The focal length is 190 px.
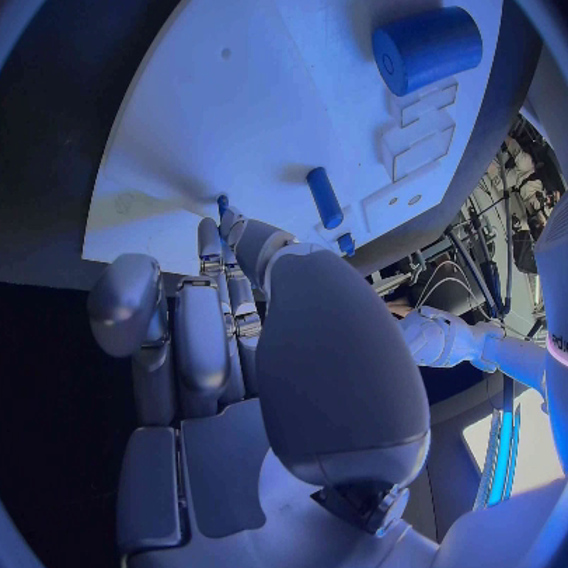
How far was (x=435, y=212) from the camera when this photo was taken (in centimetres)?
33.7

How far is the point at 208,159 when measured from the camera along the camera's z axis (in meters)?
0.10

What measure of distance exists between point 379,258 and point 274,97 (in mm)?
526

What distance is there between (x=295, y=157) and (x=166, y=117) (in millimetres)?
89

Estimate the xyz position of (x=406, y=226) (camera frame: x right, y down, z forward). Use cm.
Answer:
(26.1, -9.8, 34.9)

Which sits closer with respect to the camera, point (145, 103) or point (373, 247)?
point (145, 103)

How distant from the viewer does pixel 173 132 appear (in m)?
0.08

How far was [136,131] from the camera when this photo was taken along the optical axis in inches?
2.63

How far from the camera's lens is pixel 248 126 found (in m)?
0.10

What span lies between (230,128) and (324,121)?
6.1cm

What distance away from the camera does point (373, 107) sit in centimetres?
10.3

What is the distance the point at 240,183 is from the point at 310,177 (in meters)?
0.05

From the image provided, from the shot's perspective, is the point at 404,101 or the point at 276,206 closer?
the point at 404,101

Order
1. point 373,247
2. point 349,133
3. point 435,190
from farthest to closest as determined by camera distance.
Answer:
point 373,247, point 435,190, point 349,133

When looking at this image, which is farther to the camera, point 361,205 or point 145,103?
point 361,205

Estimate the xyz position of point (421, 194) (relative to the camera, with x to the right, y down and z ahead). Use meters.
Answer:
(0.207, -0.107, 0.229)

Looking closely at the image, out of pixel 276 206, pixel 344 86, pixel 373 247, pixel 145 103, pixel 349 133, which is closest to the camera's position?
pixel 145 103

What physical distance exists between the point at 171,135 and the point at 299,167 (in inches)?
3.70

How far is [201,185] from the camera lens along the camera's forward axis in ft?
0.39

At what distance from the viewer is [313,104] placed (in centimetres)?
9.4

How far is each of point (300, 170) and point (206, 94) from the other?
87 mm

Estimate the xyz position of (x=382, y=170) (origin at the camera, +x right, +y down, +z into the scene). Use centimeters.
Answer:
(10.3, -9.5, 16.9)

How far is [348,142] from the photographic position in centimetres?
12.8
